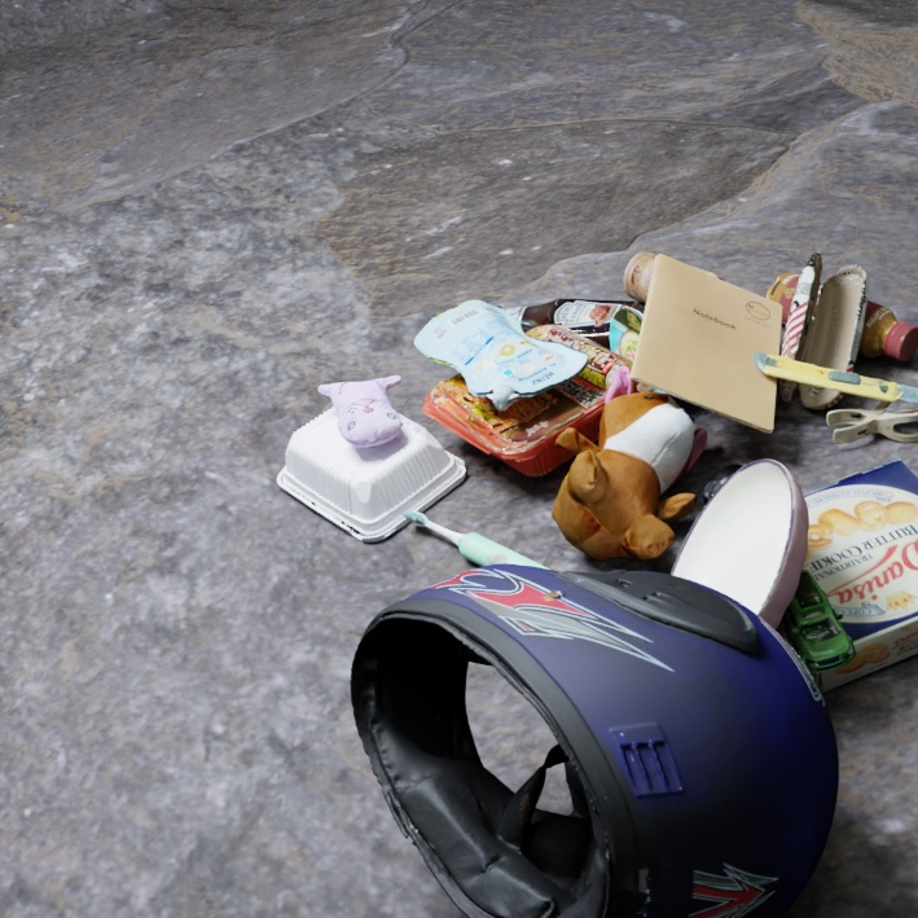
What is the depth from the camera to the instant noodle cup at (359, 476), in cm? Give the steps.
Edges: (305, 424), (430, 507)
Physical size across the line of sight ~ 15.2 cm
Size in pixels = sqrt((430 - 305)**2 + (507 - 424)**2) = 150 px
Focal length ~ 1190 px
Distance from the camera = focal length * physical size / size in pixels = 1190 * 15.2 / 150 = 120.6 cm
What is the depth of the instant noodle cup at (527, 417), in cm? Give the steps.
Edges: (578, 334), (482, 453)
Physical size across the line of sight ~ 15.6 cm
Size in pixels = sqrt((578 - 482)**2 + (453 - 334)**2) = 153 px
Distance from the camera = focal length * physical size / size in pixels = 1190 * 15.6 / 153 = 121.3 cm
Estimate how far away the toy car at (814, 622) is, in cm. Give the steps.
Edges: (801, 571), (852, 659)
Physical size across the line of sight ~ 7.8 cm
Size in pixels = sqrt((852 - 801)**2 + (659 - 571)**2) = 102 px
Distance from the camera = focal length * physical size / size in pixels = 1190 * 7.8 / 102 = 91.0 cm
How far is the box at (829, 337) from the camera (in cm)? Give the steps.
Edges: (858, 265), (801, 405)
Physical size across the line of sight ~ 15.5 cm
Size in pixels = sqrt((858 - 801)**2 + (405 - 265)**2) = 151 px
Distance from the camera = focal length * physical size / size in pixels = 1190 * 15.5 / 151 = 122.2 cm
